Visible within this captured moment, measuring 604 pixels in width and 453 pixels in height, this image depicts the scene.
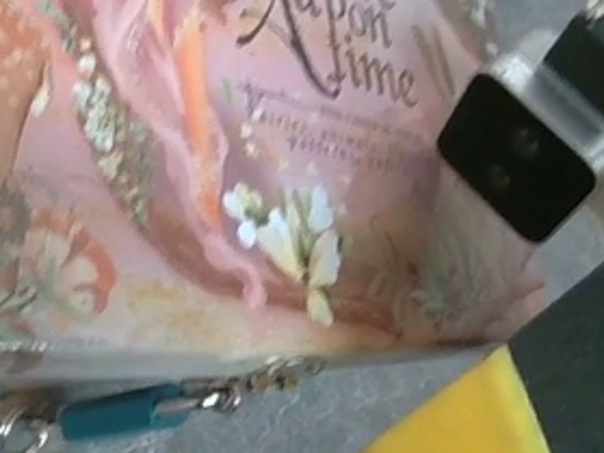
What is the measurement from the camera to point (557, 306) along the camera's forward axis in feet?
0.549

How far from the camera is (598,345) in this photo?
16.5 cm

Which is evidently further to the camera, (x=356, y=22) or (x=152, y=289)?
(x=356, y=22)

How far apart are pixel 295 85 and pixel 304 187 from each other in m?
0.024

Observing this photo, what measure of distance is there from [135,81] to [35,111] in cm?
2.5

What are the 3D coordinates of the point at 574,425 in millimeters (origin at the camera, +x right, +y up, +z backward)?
(50, -37, -157)

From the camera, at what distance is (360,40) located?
22.2 centimetres

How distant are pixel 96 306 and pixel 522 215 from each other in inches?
5.42

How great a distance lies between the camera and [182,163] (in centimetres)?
16.1

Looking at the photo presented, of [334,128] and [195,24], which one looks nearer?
[195,24]

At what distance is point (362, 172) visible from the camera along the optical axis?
0.209m

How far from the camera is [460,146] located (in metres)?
0.237

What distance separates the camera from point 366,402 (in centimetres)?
33.3

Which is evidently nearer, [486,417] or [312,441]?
[486,417]

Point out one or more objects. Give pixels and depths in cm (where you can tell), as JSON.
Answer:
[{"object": "small metal ring", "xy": [22, 434]}, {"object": "padlock", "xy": [117, 410], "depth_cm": 20.1}]

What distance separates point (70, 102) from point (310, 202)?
0.210 feet

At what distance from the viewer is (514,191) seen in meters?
0.233

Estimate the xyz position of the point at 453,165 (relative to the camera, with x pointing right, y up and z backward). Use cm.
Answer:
(4.2, 1.7, -24.2)
